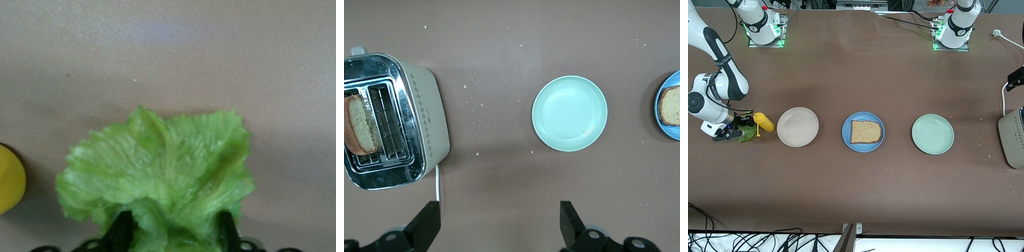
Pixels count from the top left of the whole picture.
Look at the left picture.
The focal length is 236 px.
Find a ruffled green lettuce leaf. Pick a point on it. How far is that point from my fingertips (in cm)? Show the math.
Where the fingertips would meet: at (177, 223), depth ≈ 16.4 cm
Ruffled green lettuce leaf: at (161, 174), depth ≈ 12.5 cm
Forward = object depth - fingertip depth = 12.5 - 16.4 = -3.9 cm
Right of the fingertips ≈ -0.6 cm
Down from the fingertips ≈ -4.0 cm
Distance = √(forward² + right² + down²) = √((-3.9)² + (-0.6)² + (-4.0)²) = 5.6 cm
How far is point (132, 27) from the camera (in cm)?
13.0
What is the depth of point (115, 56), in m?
0.13
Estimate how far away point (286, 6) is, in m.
0.13
